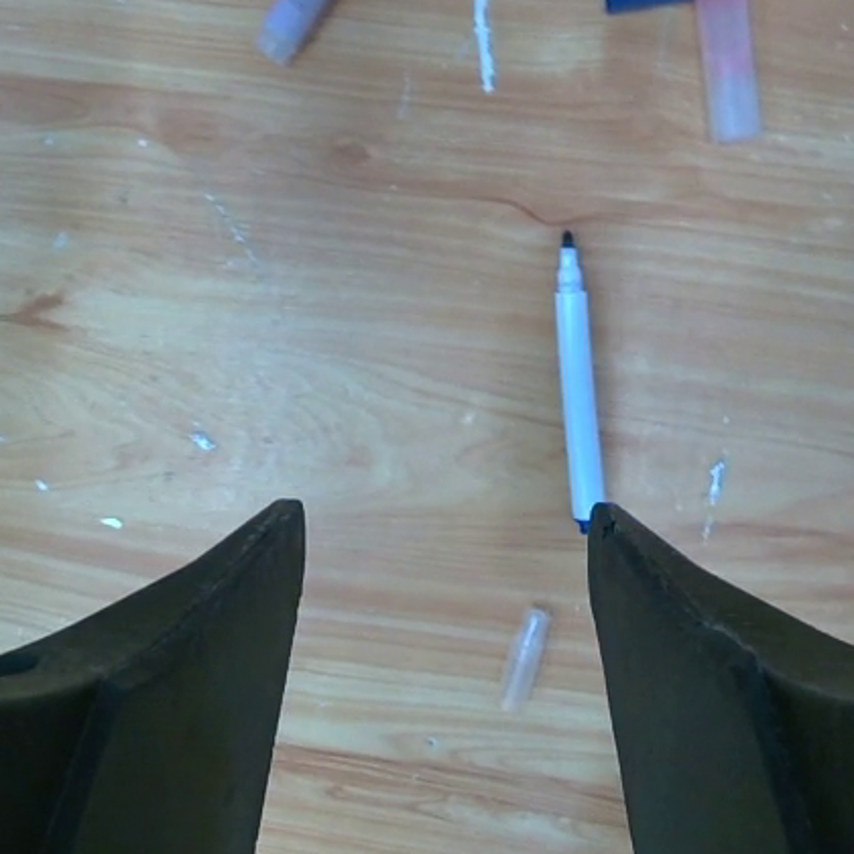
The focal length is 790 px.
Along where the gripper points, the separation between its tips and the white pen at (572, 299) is 87 mm.
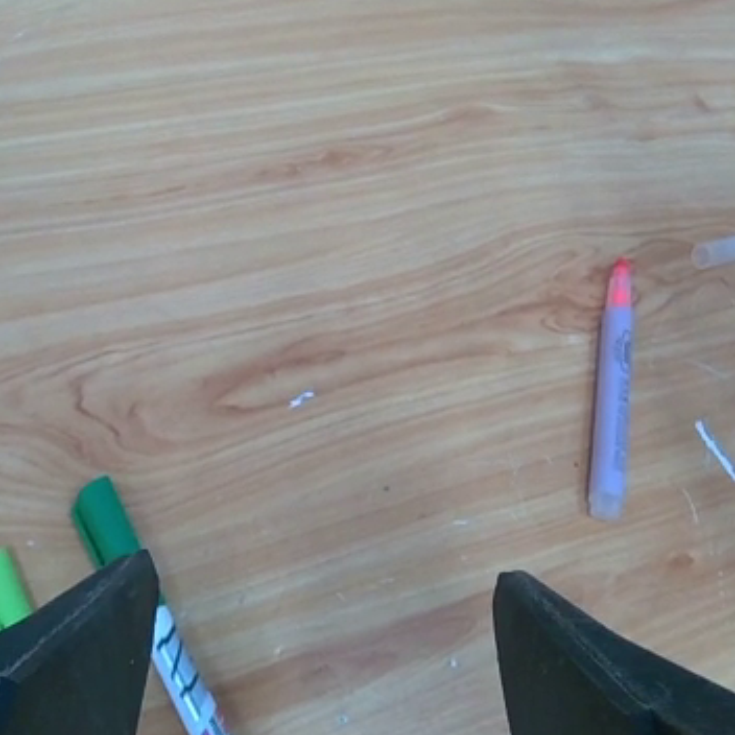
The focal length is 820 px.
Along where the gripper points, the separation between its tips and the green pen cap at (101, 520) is 59 mm.
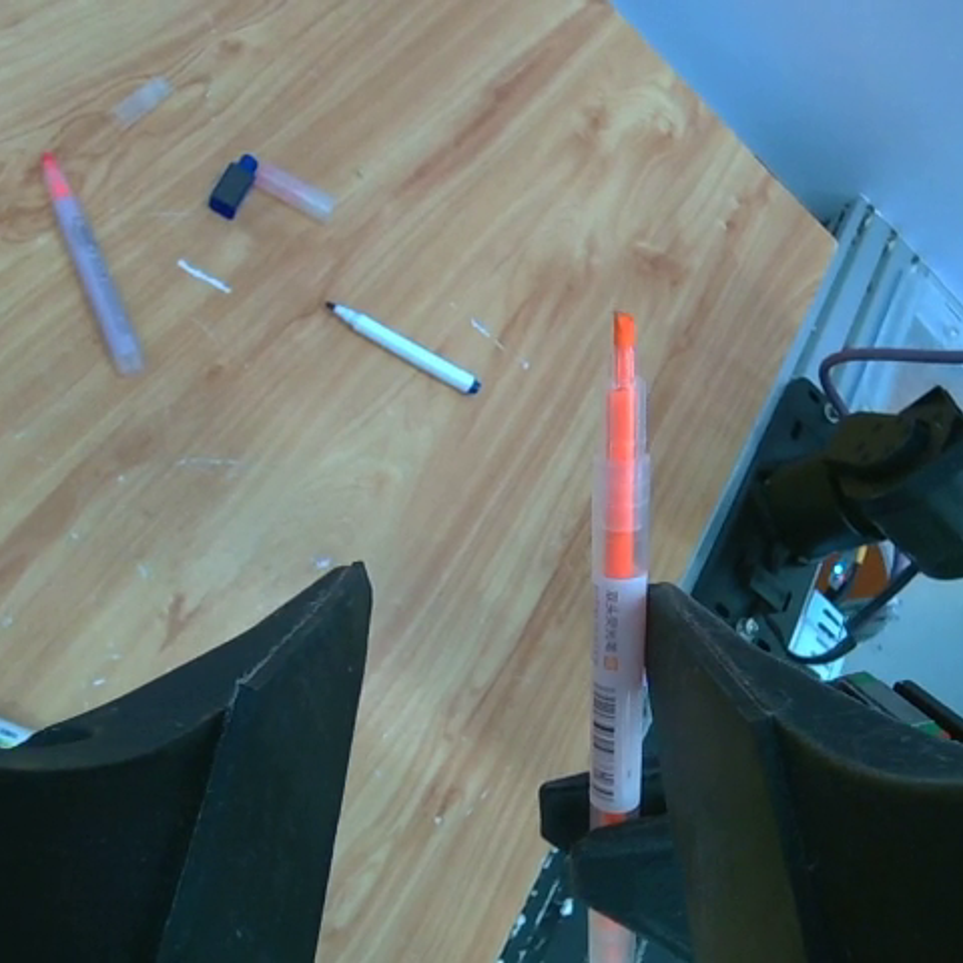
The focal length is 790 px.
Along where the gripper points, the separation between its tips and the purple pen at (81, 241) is 209 mm.
